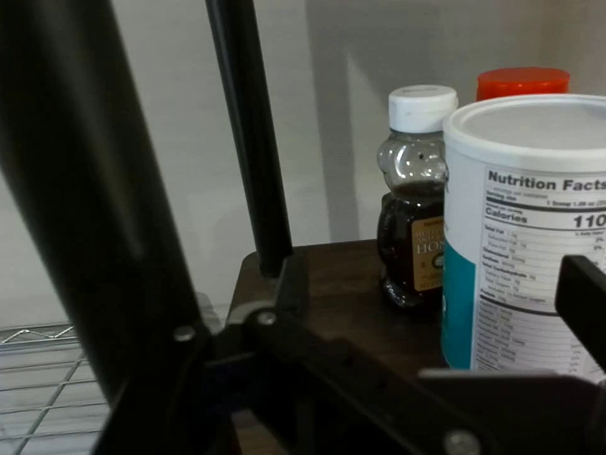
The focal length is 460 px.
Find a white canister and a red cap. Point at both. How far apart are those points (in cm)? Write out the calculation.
White canister: pixel (562, 158), depth ≈ 17.6 cm
Red cap: pixel (531, 79), depth ≈ 27.6 cm
Offset across the image ≈ 6.8 cm
Depth offset = 27.6 − 17.6 = 10.0 cm
Straight-line distance = √(offset across the image² + depth offset²) = √(6.8² + 10.0²) = 12.1 cm
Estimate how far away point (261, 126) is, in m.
0.321
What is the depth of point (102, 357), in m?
0.113
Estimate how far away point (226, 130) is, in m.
0.476
